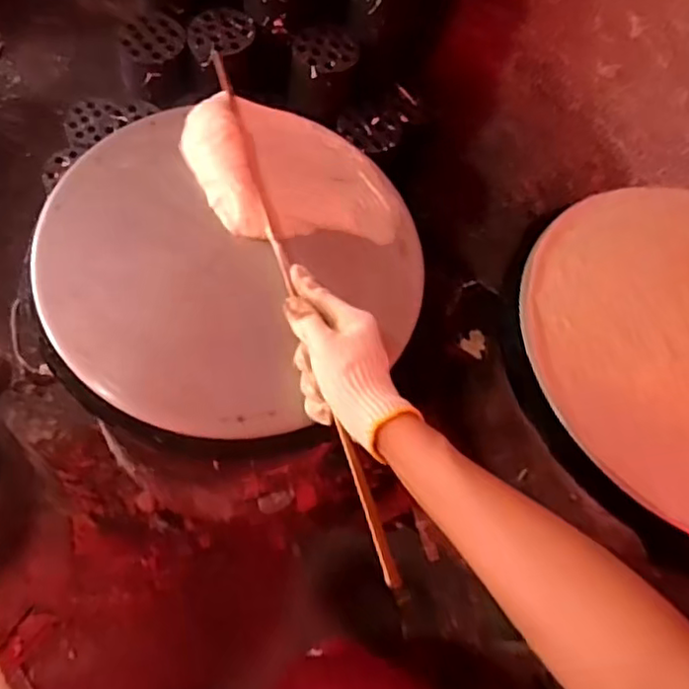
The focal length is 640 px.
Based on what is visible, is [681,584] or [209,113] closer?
[209,113]

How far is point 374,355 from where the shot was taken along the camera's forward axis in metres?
0.499

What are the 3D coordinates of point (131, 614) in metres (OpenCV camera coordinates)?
(-0.394, 0.487, 1.185)

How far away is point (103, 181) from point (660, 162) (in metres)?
0.987

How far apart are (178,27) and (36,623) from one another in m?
0.828

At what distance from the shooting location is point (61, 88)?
155.7 cm

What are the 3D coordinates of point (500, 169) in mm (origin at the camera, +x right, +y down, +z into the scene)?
(332, -386, 1401)

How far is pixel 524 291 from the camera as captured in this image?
26.12 inches

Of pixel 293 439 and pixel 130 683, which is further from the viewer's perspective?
pixel 130 683

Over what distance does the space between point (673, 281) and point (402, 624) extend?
34.89 inches

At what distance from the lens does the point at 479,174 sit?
1.445 meters

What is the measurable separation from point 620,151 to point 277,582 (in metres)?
1.048

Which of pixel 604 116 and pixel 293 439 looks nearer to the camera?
pixel 293 439

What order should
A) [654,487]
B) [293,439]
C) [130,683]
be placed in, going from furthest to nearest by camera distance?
[130,683] → [293,439] → [654,487]

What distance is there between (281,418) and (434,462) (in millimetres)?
149

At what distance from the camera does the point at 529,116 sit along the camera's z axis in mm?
1266

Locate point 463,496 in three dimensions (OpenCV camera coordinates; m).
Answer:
(0.072, 0.093, 0.434)

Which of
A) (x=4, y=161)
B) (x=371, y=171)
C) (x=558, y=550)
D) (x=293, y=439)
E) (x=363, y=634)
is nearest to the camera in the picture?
(x=558, y=550)

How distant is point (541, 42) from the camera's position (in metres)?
1.127

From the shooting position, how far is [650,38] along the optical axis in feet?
3.364

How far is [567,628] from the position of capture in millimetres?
387

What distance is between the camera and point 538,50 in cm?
114.1

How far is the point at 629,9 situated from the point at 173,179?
31.93 inches
